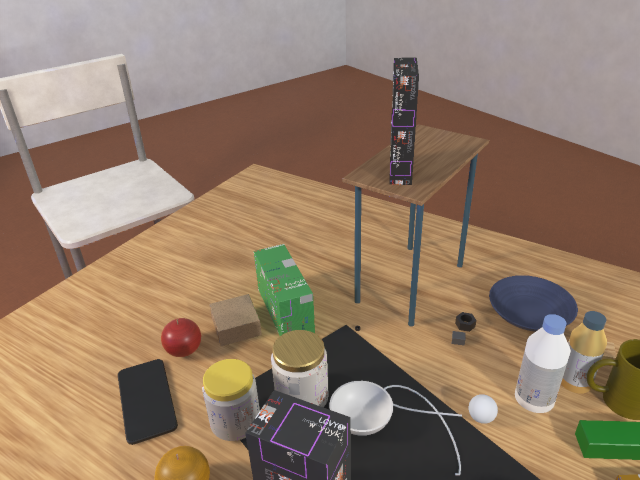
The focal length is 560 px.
I want to know how far the bottle near (584, 351) is from the camera. (Unit: centimeters) A rough figure will do. Approximately 85 centimeters
Estimate the real-world distance between the box near (403, 120) and the bottle near (584, 351). (Unit: centimeters) A rough figure will do. Approximately 45 centimeters
I'd like the distance from the camera to the spot at (611, 336). (Unit: centimeters) A rough figure will do. Approximately 100 centimeters
nearer the camera? the box near (403, 120) or the spot at (603, 300) The box near (403, 120)
How far does the camera sit from the spot at (471, 318) in centimeters? A rough figure will do. Approximately 103 centimeters
Is the distance from the camera to the spot at (336, 349) smaller than the distance from the camera to the spot at (398, 228)? Yes
